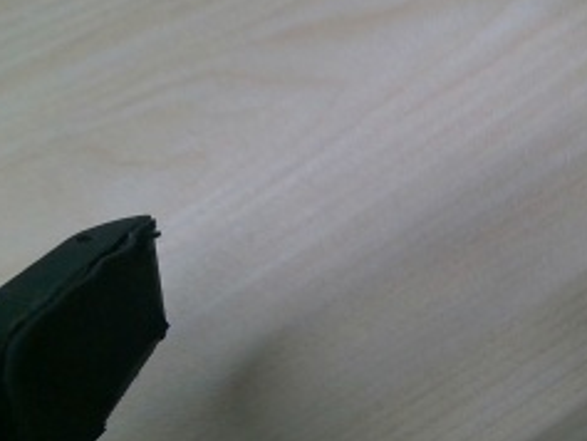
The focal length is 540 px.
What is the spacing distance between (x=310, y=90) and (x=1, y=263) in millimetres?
84

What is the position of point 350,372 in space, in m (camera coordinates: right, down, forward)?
(0.012, 0.031, 0.109)

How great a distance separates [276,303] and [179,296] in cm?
2.2

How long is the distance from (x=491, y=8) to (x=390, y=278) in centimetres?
7.9

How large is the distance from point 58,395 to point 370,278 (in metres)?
0.065

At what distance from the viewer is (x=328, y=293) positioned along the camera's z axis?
11.6 cm

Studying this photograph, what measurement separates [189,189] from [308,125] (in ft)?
0.107

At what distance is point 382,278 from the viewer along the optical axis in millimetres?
115

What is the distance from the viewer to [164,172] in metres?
0.137

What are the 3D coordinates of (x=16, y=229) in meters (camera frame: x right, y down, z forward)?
(-0.066, 0.002, 0.140)

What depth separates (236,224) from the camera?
128 mm

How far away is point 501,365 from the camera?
102mm

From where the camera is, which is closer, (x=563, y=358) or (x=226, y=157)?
(x=563, y=358)

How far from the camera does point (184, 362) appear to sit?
0.117 meters

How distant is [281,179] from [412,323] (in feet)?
0.151

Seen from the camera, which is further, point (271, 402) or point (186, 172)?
point (186, 172)

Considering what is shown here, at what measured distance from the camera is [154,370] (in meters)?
0.118

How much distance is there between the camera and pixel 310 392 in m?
0.109

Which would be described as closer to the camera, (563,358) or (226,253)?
(563,358)

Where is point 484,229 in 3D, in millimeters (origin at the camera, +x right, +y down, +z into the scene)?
(42, 2, 114)

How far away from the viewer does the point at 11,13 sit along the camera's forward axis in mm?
171
